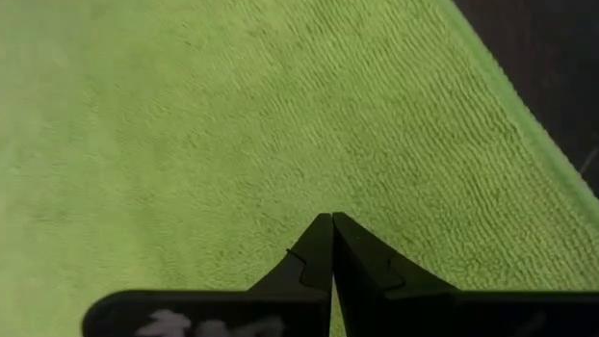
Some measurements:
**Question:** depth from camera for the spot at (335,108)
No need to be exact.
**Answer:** 0.13 metres.

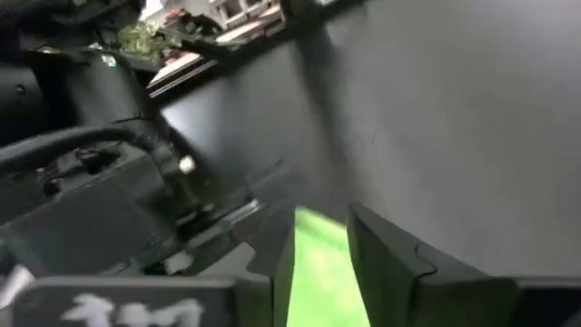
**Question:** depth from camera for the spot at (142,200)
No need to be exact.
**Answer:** 0.13 metres.

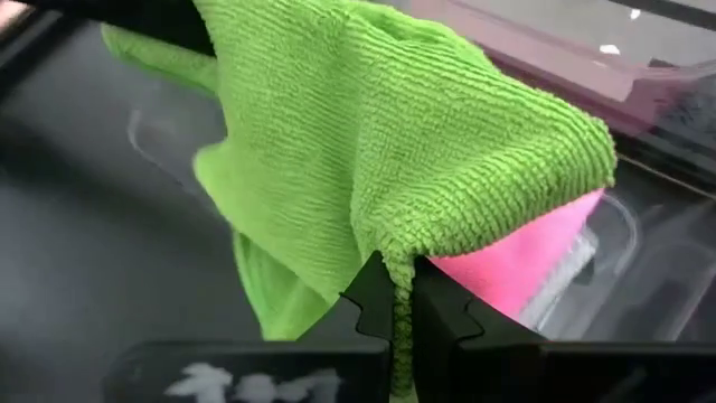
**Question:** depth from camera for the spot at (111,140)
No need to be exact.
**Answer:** 0.35 metres.

